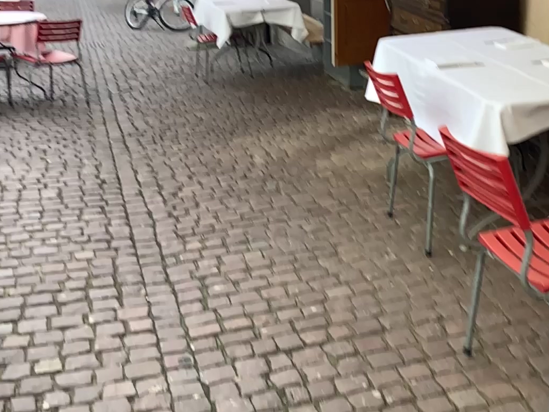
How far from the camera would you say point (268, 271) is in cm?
349

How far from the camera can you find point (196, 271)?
11.6 ft

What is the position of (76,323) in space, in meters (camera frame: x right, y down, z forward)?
(-0.69, 0.41, 3.10)

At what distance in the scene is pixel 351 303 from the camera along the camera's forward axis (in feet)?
10.3

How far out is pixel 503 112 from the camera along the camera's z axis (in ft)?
10.5

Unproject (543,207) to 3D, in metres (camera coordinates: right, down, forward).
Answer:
(1.26, 0.01, 3.93)

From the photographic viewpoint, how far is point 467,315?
2.92m

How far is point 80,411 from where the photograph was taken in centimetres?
253

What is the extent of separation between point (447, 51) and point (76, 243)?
1962 mm

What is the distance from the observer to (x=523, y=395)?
243 centimetres

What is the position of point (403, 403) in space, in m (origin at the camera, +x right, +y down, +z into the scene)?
(0.37, 0.56, 2.46)

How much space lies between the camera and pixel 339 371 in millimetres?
2668

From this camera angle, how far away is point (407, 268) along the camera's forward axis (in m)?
3.43

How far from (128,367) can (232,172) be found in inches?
90.9
